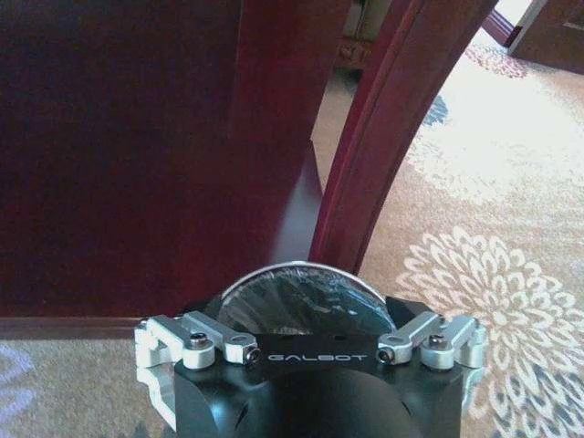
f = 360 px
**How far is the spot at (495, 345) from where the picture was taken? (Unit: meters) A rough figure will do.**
Estimated at 0.66 m.

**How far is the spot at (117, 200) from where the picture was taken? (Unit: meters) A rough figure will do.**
Estimated at 0.63 m.

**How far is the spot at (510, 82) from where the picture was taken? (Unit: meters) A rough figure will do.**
Estimated at 1.41 m.

